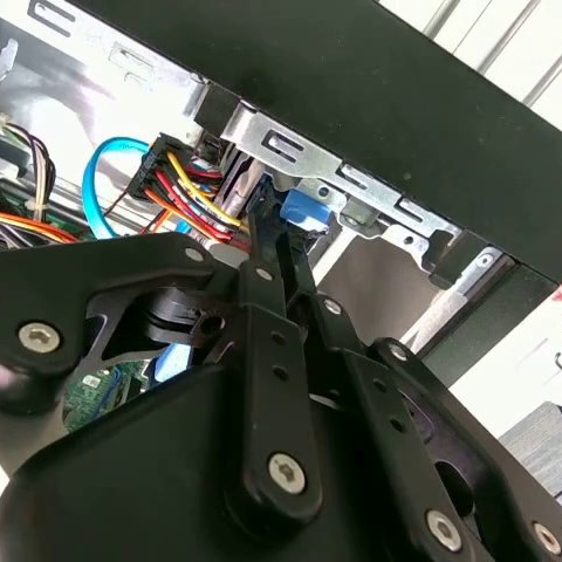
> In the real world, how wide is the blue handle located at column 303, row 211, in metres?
0.01 metres, roughly.
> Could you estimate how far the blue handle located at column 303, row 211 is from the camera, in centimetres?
The depth is 15 centimetres.
